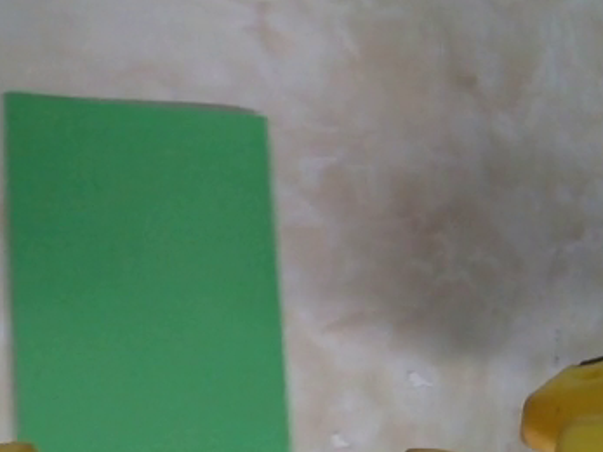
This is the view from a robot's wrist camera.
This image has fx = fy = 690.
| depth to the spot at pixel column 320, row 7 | 11.5 inches |
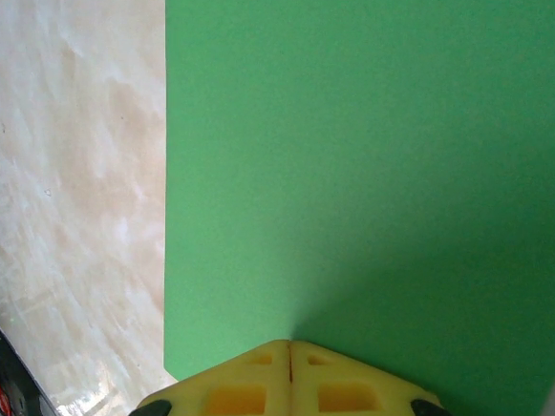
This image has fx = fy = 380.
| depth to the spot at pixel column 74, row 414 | 9.4 inches |
